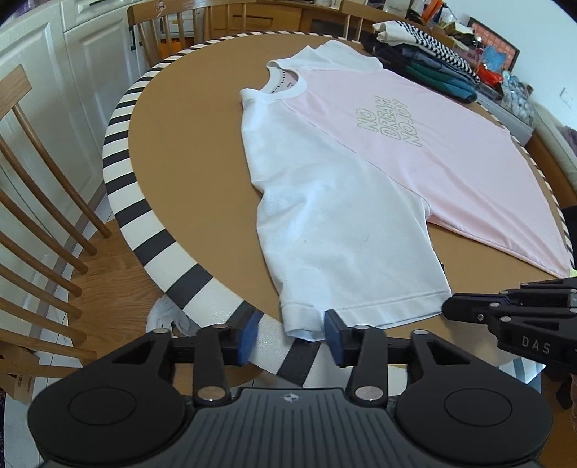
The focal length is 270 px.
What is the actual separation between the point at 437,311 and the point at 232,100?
0.359 meters

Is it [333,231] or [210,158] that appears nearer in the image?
[333,231]

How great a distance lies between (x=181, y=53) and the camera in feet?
1.403

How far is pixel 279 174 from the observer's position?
9.74 inches

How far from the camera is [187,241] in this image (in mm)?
209

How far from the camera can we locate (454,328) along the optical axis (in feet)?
0.641

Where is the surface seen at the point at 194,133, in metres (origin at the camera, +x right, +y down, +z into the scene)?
(-0.115, -0.142, 0.286)

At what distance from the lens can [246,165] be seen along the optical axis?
26.7 cm

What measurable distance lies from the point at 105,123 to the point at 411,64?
1.267 meters

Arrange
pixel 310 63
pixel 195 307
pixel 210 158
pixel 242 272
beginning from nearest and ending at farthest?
pixel 195 307, pixel 242 272, pixel 210 158, pixel 310 63

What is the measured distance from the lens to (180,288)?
0.177 m

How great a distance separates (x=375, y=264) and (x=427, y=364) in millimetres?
131

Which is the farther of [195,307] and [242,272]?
[242,272]

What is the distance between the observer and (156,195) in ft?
0.753

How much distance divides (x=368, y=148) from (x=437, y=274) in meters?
0.178

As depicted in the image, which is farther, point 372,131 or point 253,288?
point 372,131

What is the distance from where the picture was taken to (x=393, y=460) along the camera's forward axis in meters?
0.038

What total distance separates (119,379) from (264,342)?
0.390 feet

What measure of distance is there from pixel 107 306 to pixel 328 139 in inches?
20.45

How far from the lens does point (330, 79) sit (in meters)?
0.401

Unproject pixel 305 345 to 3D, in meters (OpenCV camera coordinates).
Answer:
(0.011, 0.062, 0.169)

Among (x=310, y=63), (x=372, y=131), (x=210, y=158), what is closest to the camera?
(x=210, y=158)

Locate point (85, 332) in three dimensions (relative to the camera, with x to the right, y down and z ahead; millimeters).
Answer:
(-425, 168, 420)
